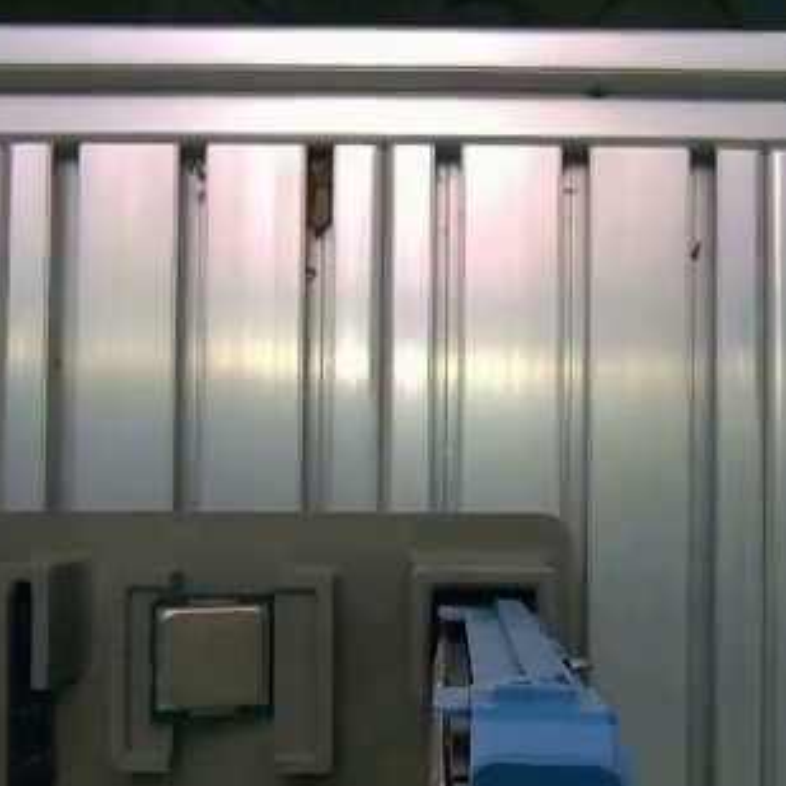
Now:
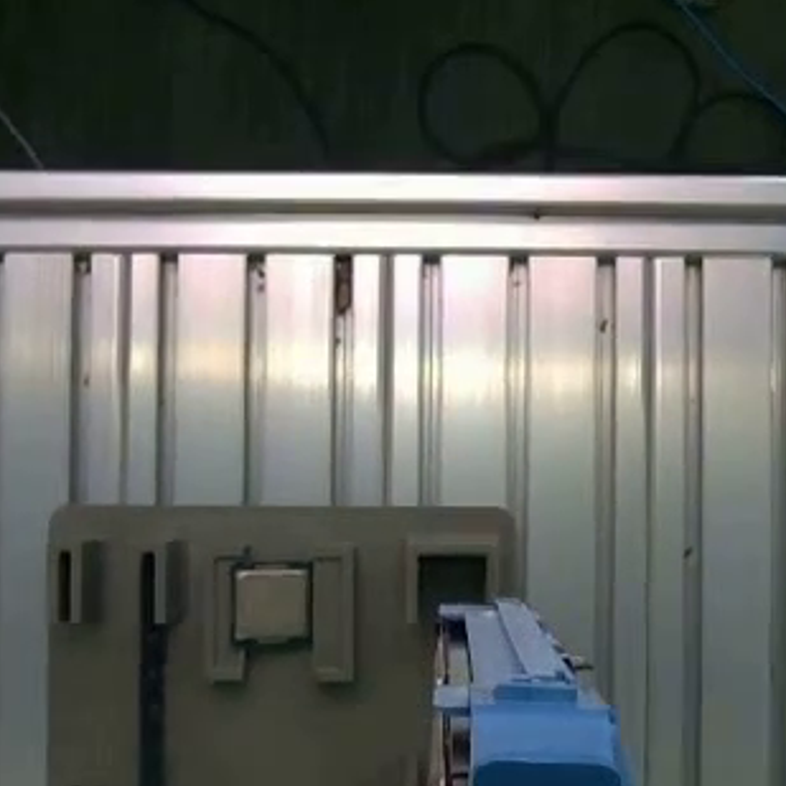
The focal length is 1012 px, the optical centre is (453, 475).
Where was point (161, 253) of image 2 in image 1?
[55, 144]
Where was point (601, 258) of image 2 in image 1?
[695, 151]
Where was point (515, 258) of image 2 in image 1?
[569, 151]
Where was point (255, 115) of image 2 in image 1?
hidden
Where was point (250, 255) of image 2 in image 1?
[184, 147]
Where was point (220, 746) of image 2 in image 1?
out of view
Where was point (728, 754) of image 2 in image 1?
out of view
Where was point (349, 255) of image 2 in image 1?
[329, 147]
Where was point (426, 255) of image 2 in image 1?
[440, 147]
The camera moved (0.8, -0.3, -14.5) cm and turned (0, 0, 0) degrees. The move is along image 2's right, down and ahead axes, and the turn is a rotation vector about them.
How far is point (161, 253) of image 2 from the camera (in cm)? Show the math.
In image 1: (55, 144)
Lens distortion: small
Without the rotation = (55, 144) rotated by (0, 0, 0) degrees = (55, 144)
Parallax in y = 144 - 253 = -109 px
Pixels from centre = 144 - 475 = -331 px
Depth = (focal length * move down - pixels from centre * move ahead) / parallax = (1012 * (-0.3) - (-331) * (-14.5)) / (-109) = (-303.6 - 4799.5) / (-109) = -5103.1 / (-109) = 46.8 cm
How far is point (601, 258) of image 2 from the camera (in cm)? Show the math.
In image 1: (695, 151)
Lens distortion: small
Without the rotation = (695, 151) rotated by (0, 0, 0) degrees = (695, 151)
Parallax in y = 151 - 258 = -107 px
Pixels from centre = 151 - 475 = -324 px
Depth = (focal length * move down - pixels from centre * move ahead) / parallax = (1012 * (-0.3) - (-324) * (-14.5)) / (-107) = (-303.6 - 4698) / (-107) = -5001.6 / (-107) = 46.7 cm
